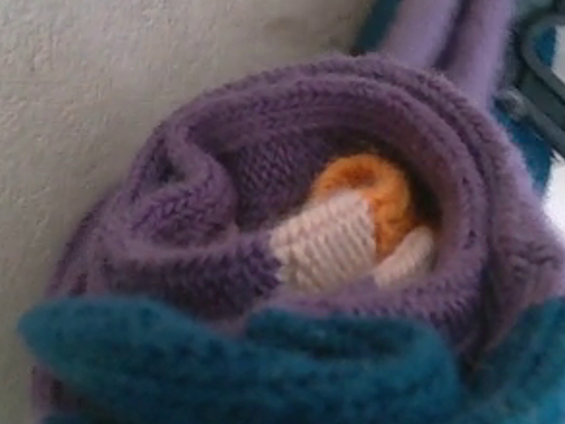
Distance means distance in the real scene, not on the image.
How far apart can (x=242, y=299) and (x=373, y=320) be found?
0.046 ft

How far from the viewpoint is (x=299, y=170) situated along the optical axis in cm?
8.2

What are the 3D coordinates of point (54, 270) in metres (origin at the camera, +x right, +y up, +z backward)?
(-0.029, -0.008, -0.097)

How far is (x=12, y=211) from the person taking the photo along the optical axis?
9.2 centimetres

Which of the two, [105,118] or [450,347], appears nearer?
[450,347]

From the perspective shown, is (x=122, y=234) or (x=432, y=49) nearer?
(x=122, y=234)

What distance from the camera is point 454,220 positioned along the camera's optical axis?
72 mm

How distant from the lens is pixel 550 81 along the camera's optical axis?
126 millimetres

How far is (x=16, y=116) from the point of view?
0.291 ft

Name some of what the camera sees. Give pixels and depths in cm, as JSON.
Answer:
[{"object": "orange core", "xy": [359, 195], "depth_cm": 7.3}]

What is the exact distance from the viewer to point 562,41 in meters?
0.189

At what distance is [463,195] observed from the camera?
2.85 inches

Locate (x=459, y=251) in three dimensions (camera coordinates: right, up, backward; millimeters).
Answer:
(16, -4, -70)

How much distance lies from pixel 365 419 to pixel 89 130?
57 millimetres

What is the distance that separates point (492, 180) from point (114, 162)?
0.168 feet

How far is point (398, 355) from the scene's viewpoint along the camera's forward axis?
5.9 centimetres

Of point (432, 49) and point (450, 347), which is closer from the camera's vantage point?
point (450, 347)
